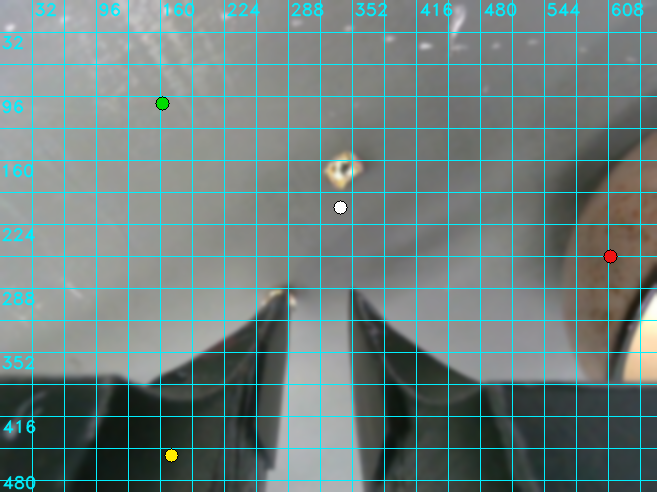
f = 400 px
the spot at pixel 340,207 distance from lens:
149 millimetres.
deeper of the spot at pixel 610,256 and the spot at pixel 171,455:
The spot at pixel 610,256.
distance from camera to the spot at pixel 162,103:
128 millimetres.
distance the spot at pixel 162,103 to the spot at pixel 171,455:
115 millimetres.
